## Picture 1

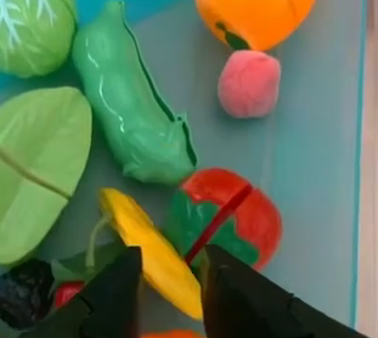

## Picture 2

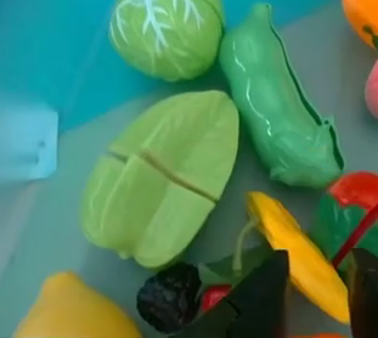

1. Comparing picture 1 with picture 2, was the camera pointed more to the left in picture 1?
no
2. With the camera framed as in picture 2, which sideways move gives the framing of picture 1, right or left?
right
